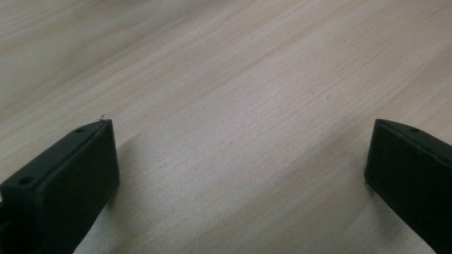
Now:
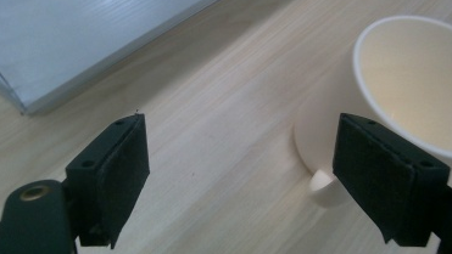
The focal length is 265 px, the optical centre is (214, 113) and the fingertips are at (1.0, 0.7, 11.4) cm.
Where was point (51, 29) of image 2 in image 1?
out of view
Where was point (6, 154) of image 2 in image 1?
[41, 39]
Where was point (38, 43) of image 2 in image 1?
out of view
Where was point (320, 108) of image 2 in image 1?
out of view
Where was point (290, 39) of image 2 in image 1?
out of view
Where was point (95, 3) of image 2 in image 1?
out of view
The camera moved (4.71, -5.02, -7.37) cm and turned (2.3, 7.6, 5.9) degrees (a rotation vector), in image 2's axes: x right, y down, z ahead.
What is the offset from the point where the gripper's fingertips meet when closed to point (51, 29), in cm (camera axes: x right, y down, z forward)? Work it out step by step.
Match in image 1: out of view, so can't triangulate
Estimated depth ~ 21.8 cm
Right of the camera = (x - centre x) * depth / focal length = (51 - 214) * 21.8 / 265 = -13.4 cm
Down from the camera = (y - centre y) * depth / focal length = (29 - 113) * 21.8 / 265 = -6.9 cm
From the fingertips = (right, down, depth) - fingertips = (-13.4, -6.9, 21.8) - (1.0, 0.7, 11.4) = (-14.4, -7.6, 10.4) cm
Would closing now pinch that exact spot? no
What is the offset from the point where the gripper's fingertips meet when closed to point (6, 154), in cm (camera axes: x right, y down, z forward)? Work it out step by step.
Match in image 1: (41, 39)
Lens distortion: small
Without the rotation = (41, 39) rotated by (-2.3, -7.6, -5.9) degrees = (-19, 65)
Parallax in y = 65 - 154 = -89 px
Pixels from centre = 65 - 113 = -48 px
Depth = (focal length * move down - pixels from centre * move ahead) / parallax = (265 * (-5.02) - (-48) * (-7.37)) / (-89) = (-1330.3 - 353.76) / (-89) = -1684.06 / (-89) = 18.9 cm
Right of the camera ~ -15.0 cm
Down from the camera ~ 3.0 cm
From the fingertips = (right, down, depth) - fingertips = (-15.0, 3.0, 18.9) - (1.0, 0.7, 11.4) = (-16.0, 2.3, 7.5) cm
Would closing now pinch that exact spot? no
